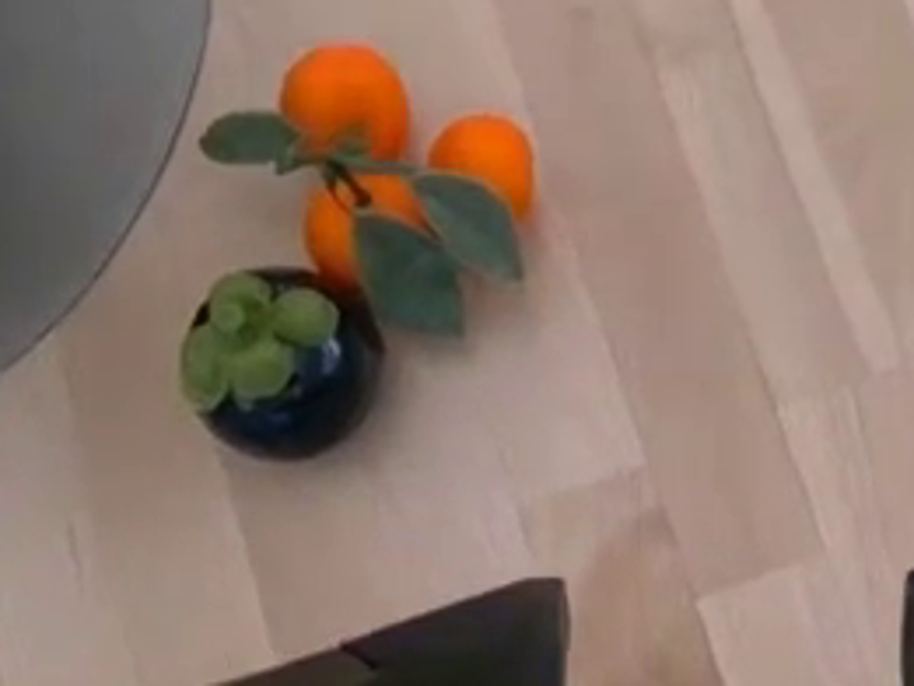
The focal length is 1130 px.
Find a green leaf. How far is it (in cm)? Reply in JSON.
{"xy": [467, 215], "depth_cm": 35.2}
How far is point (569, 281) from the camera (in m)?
0.40
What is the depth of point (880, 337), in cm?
38.5
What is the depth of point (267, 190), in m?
0.41
